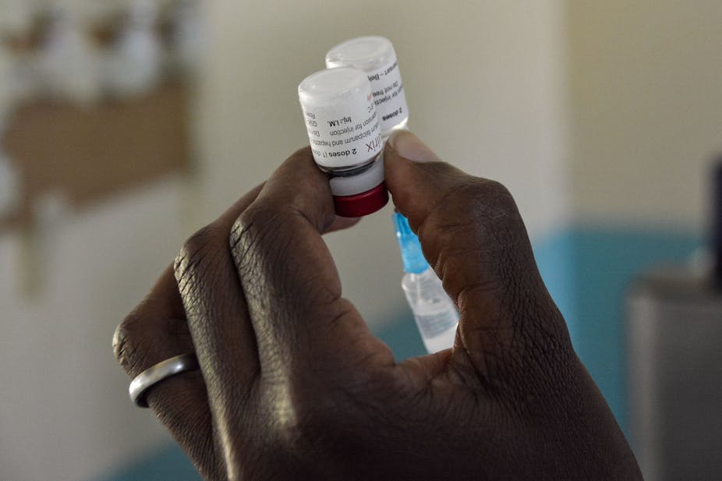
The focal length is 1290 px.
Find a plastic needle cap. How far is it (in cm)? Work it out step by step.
Position in the image: (409, 246)
Opposite edges: (396, 212), (419, 273)
Size in the image = sqrt((419 - 396)^2 + (273 - 212)^2) = 65 px
Actual size: about 1.9 cm
Distance from the camera = focal length * actual size / size in the image = 1290 * 1.9 / 65 = 37.7 cm
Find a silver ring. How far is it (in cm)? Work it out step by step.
Position in the image: (160, 376)
Opposite edges: (130, 394), (194, 354)
Size in the image = sqrt((194 - 130)^2 + (394 - 354)^2) = 75 px
Actual size: about 1.8 cm
Distance from the camera = focal length * actual size / size in the image = 1290 * 1.8 / 75 = 31.0 cm
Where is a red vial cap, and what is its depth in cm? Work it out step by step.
Position in the image: (362, 203)
Opposite edges: (336, 210), (387, 195)
Size in the image = sqrt((387 - 336)^2 + (210 - 195)^2) = 53 px
Actual size: about 1.4 cm
Distance from the camera = focal length * actual size / size in the image = 1290 * 1.4 / 53 = 34.1 cm
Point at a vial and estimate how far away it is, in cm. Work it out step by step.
Position in the image: (345, 138)
Opposite edges: (328, 69), (366, 214)
Size in the image = sqrt((366 - 328)^2 + (214 - 69)^2) = 150 px
Actual size: about 3.6 cm
Distance from the camera = focal length * actual size / size in the image = 1290 * 3.6 / 150 = 31.0 cm
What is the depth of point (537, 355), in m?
0.28
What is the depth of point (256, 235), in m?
0.28
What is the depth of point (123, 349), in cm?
31.4
